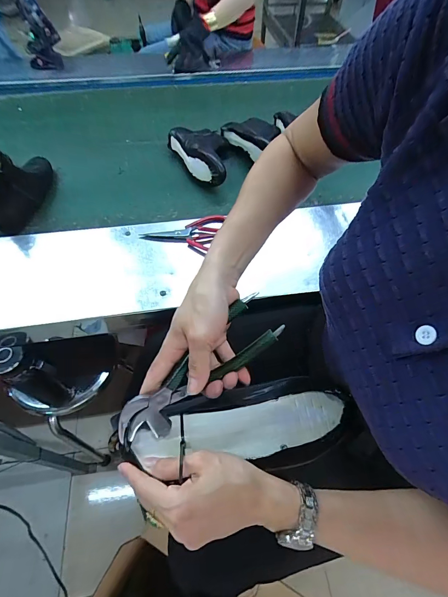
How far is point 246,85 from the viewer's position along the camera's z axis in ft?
3.723

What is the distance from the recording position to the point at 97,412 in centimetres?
116.6

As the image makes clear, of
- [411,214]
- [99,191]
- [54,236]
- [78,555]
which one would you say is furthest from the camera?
[78,555]

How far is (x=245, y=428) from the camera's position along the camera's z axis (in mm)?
319

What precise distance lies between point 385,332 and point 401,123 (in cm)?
14.1

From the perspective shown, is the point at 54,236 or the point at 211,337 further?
the point at 54,236

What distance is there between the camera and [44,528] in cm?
100.7

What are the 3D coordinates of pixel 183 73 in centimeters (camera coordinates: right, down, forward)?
(-14.6, -80.7, 109.6)

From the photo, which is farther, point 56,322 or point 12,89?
point 12,89

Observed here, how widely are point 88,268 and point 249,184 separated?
414 millimetres

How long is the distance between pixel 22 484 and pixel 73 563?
31.4cm

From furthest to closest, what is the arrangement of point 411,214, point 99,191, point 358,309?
point 99,191, point 358,309, point 411,214

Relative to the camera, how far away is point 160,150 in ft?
2.861

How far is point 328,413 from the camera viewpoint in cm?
34.0

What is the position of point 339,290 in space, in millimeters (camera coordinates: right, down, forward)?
(92, -6, 242)

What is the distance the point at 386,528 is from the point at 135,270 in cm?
52.6

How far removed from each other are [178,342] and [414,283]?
0.198 meters

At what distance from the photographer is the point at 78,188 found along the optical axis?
31.42 inches

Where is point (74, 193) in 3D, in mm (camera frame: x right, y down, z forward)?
(-386, -272, 790)

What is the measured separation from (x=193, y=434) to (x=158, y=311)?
28.5 centimetres

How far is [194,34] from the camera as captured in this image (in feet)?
3.484

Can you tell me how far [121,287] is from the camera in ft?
1.889

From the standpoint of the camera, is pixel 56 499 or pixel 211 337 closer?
pixel 211 337
